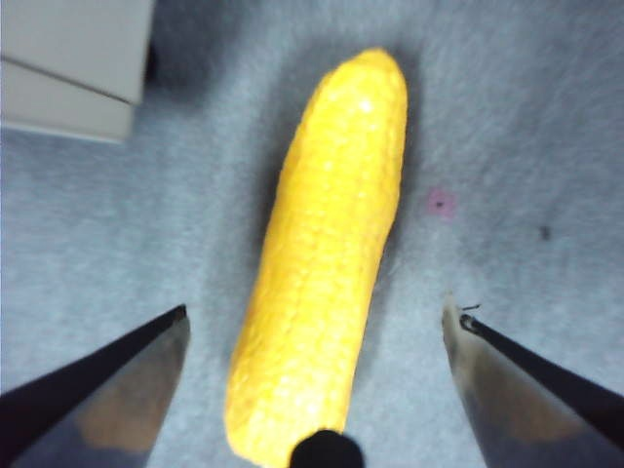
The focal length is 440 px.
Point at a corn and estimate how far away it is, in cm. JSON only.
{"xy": [332, 216], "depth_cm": 12.9}
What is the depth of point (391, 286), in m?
0.162
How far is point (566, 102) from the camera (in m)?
0.150
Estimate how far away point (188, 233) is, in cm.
16.8
